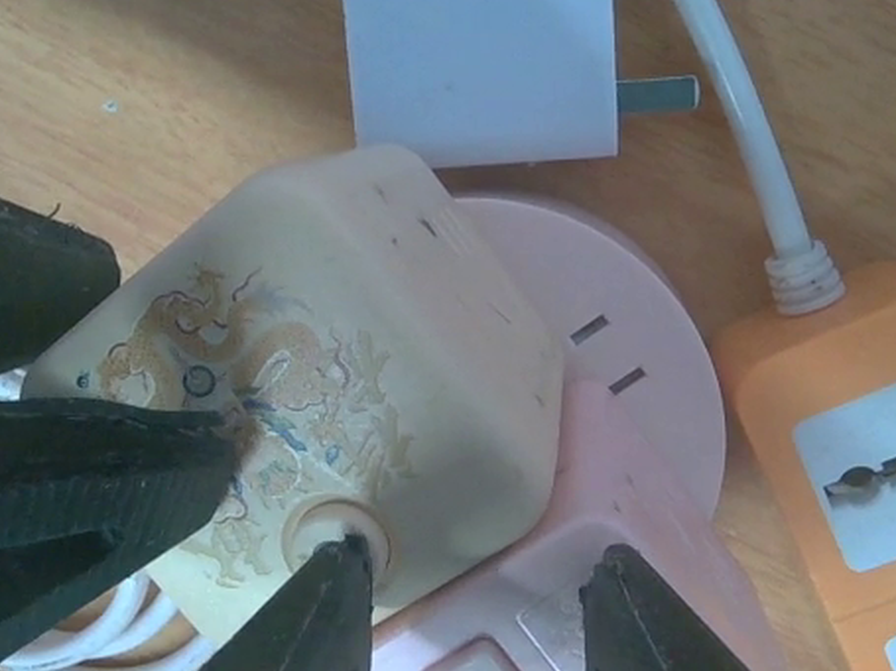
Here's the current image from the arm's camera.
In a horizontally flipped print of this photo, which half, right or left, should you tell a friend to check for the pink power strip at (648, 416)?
Left.
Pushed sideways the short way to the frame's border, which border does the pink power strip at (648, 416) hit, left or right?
Right.
